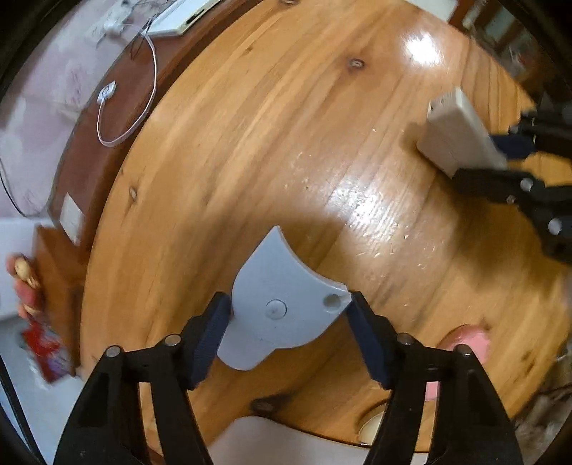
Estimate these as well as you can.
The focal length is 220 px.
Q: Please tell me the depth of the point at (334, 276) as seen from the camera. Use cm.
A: That's 12 centimeters.
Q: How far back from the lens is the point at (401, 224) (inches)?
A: Estimated at 5 inches.
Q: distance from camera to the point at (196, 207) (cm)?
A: About 13 centimeters.
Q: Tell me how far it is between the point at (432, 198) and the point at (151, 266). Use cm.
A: Around 20 centimeters, point to point.
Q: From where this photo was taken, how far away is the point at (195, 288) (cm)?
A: 13 centimeters.
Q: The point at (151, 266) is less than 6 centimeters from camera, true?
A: No
